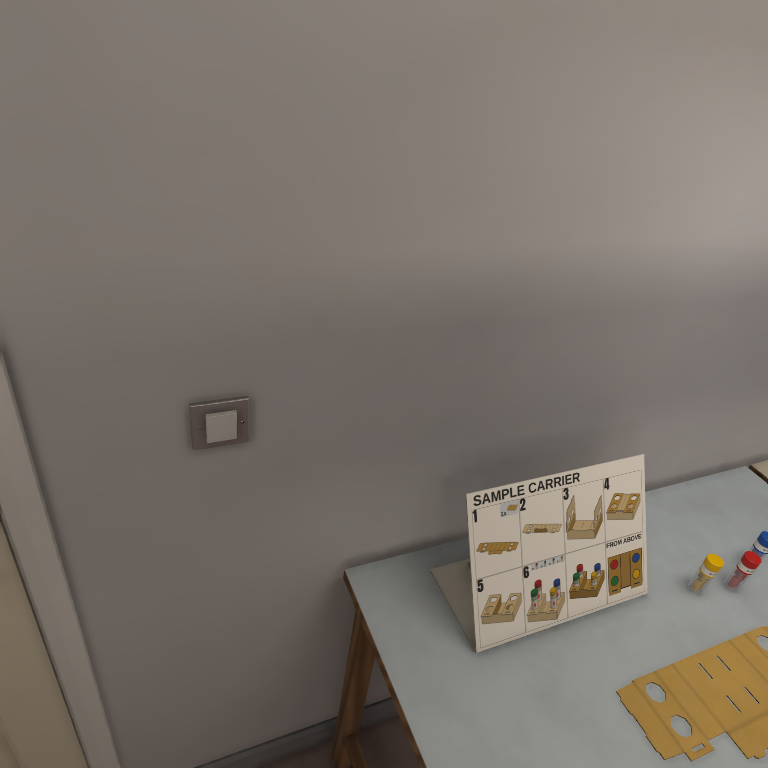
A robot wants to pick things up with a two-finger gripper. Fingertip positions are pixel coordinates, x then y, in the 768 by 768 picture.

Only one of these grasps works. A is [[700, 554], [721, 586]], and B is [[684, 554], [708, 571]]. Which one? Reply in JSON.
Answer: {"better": "A", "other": "finger_hits_object"}

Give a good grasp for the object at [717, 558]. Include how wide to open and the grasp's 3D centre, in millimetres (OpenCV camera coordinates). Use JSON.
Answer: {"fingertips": [[696, 561], [721, 578]], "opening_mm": 54, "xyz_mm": [678, 388, 1222]}

